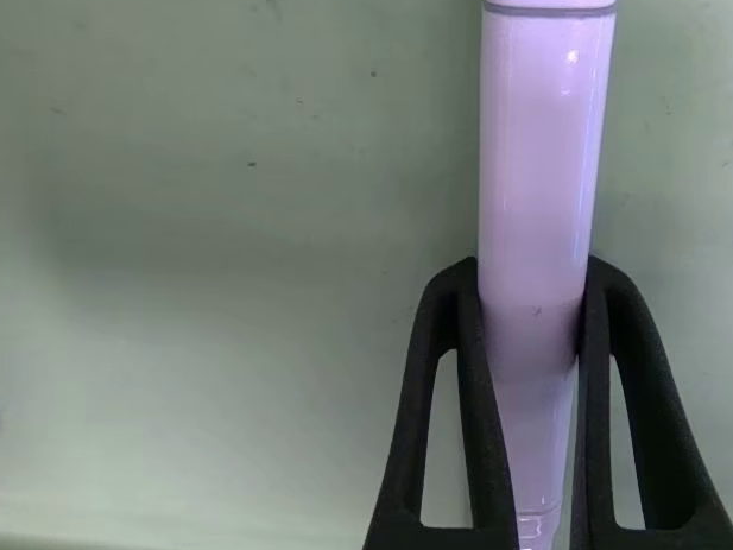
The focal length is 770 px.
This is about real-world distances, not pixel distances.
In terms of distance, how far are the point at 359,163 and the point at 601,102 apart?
0.129 feet

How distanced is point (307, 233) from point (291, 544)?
72 mm

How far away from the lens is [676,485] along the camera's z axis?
0.078 metres

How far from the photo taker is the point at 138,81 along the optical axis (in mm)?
116

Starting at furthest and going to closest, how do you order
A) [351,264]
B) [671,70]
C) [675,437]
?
1. [351,264]
2. [671,70]
3. [675,437]

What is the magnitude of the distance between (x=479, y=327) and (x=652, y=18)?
0.048 meters

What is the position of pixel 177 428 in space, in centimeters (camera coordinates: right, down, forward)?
(-3.5, 2.9, 14.7)

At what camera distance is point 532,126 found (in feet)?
0.295

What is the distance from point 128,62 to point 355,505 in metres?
0.089

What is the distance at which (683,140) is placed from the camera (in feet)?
0.356

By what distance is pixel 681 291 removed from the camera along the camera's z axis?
0.393 ft

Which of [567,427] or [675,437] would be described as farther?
[567,427]

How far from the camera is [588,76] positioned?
0.088 m

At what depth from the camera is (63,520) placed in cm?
16.3

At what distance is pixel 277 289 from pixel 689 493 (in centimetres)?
7.5

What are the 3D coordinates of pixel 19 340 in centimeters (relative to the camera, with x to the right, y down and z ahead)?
(-6.0, 1.2, 14.1)

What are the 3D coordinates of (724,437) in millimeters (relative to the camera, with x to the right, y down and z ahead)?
(65, 30, 132)

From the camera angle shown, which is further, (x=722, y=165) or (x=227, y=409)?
(x=227, y=409)

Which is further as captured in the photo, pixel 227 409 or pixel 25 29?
pixel 227 409

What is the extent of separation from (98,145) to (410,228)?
0.158 feet

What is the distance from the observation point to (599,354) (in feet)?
0.304

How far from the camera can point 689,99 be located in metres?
0.106

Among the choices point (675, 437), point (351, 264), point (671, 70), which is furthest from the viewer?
point (351, 264)
